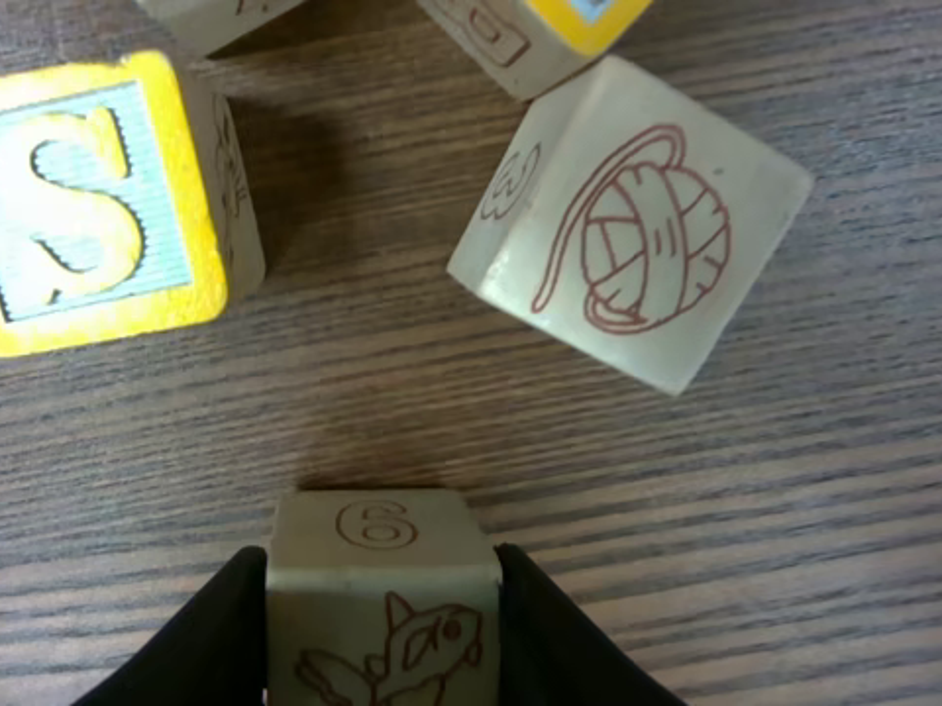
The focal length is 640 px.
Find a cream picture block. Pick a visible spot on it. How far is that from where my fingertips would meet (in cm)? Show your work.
Where the fingertips would meet: pixel (378, 580), depth ≈ 9.5 cm
Cream picture block: pixel (625, 234), depth ≈ 7.3 cm
Ahead = object depth - fingertip depth = 7.3 - 9.5 = -2.2 cm
Right of the fingertips ≈ 2.8 cm
Down from the fingertips ≈ -4.8 cm
Straight-line distance = sqrt(ahead^2 + right^2 + down^2) = sqrt((-2.2)^2 + 2.8^2 + (-4.8)^2) = 6.0 cm
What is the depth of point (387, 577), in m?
0.08
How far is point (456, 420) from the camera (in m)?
0.11
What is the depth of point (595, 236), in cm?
7.3
